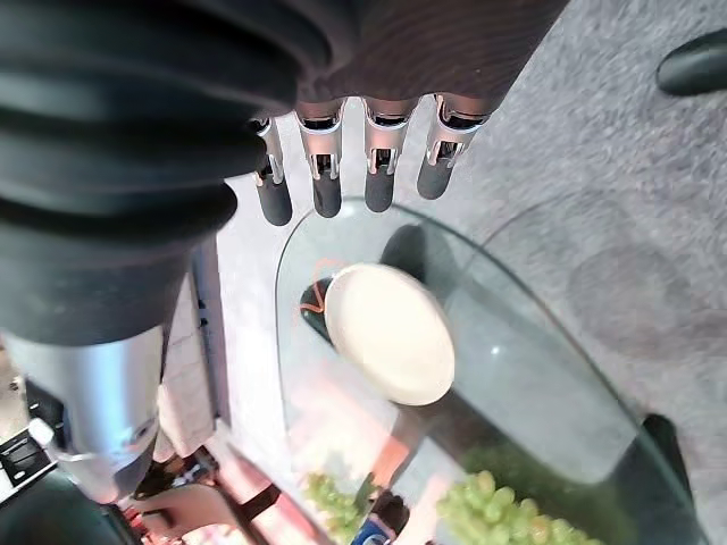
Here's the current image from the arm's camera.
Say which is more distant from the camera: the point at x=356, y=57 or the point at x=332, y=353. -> Seen from the camera, of the point at x=356, y=57 and the point at x=332, y=353 the further one is the point at x=332, y=353.
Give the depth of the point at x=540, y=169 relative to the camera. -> In this image, the depth of the point at x=540, y=169 is roughly 0.629 m.
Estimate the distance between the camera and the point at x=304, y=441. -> Judging by eye, the point at x=304, y=441 is 0.840 m from the camera.
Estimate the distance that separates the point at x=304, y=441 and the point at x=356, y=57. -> A string stretched from the point at x=304, y=441 to the point at x=356, y=57 would measure 0.877 m.
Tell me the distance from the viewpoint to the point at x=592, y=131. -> The point at x=592, y=131 lies at roughly 0.558 m from the camera.
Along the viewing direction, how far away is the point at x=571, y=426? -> From where the picture was taken, the point at x=571, y=426 is about 0.368 m away.
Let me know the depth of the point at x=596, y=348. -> The range from the camera to the point at x=596, y=348 is 0.719 m.
